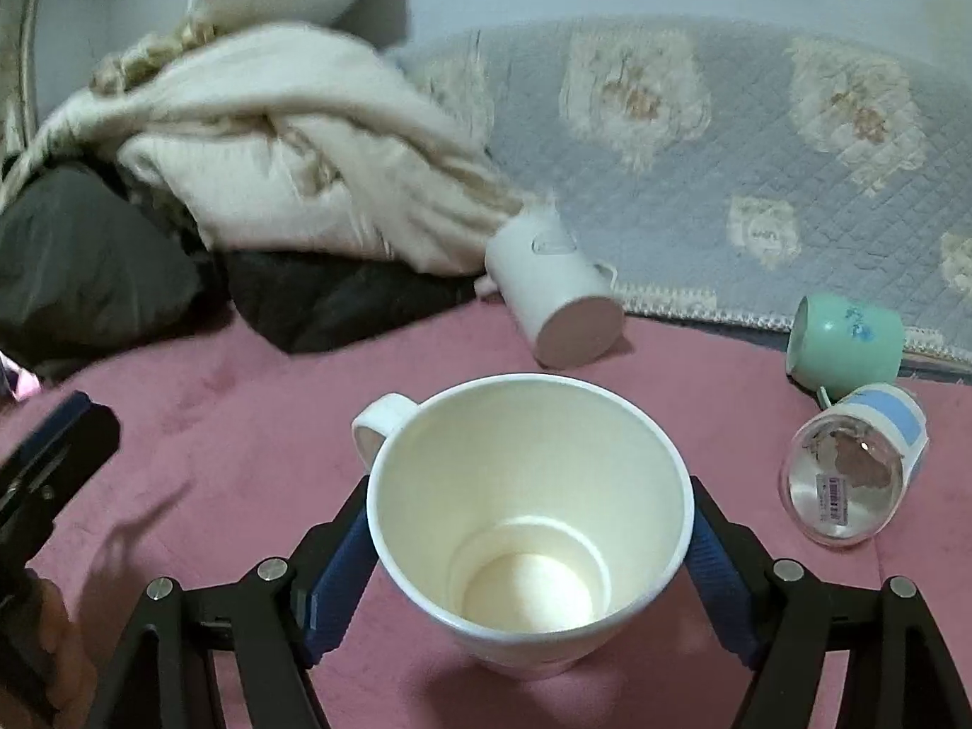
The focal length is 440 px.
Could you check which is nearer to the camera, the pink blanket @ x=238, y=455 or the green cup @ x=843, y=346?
The pink blanket
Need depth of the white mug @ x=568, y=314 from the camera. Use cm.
29.8 centimetres
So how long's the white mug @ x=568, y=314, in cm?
13.2 centimetres
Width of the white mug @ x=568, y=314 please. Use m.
0.071 metres
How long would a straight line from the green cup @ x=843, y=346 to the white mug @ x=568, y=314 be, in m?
0.216 metres
